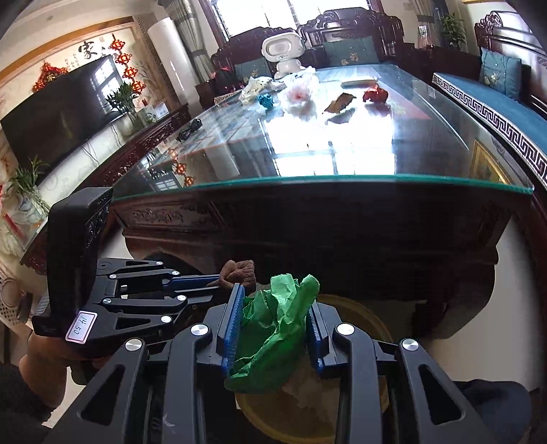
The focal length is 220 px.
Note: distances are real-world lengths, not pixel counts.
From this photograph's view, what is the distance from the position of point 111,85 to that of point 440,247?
2858 mm

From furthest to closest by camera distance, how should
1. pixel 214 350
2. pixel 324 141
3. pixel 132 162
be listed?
pixel 132 162 > pixel 324 141 > pixel 214 350

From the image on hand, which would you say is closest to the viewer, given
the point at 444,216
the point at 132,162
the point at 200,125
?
the point at 444,216

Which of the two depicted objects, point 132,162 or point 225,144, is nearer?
point 225,144

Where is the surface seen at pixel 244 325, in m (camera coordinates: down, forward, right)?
(0.054, 0.106, -0.015)

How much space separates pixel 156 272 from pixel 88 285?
73mm

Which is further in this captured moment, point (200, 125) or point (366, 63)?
point (366, 63)

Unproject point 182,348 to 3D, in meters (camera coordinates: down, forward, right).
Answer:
(0.043, 0.062, -0.031)

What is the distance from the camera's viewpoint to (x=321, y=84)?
0.679m

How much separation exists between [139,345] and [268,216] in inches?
11.31

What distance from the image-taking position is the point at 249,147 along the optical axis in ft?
1.221

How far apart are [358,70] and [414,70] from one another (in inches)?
35.36

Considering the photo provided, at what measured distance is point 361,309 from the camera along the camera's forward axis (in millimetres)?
353

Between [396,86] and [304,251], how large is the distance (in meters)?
0.571

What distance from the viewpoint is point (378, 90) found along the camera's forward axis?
36.0 cm

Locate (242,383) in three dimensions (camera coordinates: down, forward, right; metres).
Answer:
(0.074, 0.080, -0.014)

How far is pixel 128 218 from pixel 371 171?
622mm

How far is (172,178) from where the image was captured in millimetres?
387

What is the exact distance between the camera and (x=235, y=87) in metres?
2.033

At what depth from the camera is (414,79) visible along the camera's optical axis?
0.561m

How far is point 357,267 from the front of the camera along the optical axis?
0.336 m

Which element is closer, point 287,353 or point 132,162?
point 287,353

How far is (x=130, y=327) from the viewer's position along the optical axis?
10.8 cm
